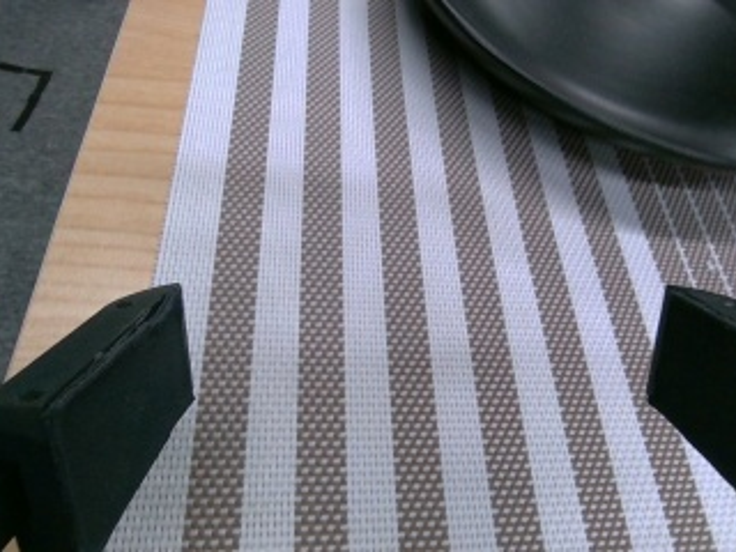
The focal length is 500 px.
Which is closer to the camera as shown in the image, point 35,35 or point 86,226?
point 86,226

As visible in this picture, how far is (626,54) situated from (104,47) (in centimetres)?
111.4

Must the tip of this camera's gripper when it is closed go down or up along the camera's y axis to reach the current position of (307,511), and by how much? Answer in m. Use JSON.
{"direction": "down", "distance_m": 0.044}

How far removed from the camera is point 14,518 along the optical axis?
58 millimetres

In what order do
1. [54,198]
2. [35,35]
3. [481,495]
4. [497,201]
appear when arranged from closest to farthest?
[481,495] → [497,201] → [54,198] → [35,35]

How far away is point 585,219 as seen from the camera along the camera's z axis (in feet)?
0.536

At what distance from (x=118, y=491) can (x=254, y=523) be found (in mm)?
46

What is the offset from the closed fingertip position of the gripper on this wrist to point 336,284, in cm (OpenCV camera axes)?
(-2.0, -0.5, 2.3)

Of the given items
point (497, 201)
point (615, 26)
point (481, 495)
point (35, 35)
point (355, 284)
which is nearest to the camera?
point (481, 495)

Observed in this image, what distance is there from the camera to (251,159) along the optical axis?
0.494 ft

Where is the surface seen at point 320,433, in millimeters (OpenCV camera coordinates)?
(-11, 37, 117)

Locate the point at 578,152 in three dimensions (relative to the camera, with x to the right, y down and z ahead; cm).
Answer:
(7.6, -4.4, 17.8)

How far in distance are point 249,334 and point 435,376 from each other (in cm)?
4.8

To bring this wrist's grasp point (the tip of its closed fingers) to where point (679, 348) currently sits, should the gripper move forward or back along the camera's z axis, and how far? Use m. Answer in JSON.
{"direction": "back", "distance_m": 0.032}

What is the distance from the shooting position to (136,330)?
0.073 metres

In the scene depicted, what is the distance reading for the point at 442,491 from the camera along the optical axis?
0.116 m

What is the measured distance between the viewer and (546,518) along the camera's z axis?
11.6 cm

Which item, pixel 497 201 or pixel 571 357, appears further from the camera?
pixel 497 201

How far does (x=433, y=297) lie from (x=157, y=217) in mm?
79

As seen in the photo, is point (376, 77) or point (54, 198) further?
point (54, 198)

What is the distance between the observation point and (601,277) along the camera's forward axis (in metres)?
0.153

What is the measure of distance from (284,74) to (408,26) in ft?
0.192

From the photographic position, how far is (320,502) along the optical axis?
11.0cm

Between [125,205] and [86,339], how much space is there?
78 millimetres

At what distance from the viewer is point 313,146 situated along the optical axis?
0.158 meters

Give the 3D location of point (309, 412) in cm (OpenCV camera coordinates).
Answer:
(-1.4, 3.3, 11.9)

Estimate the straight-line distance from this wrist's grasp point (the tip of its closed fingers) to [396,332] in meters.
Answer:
0.021
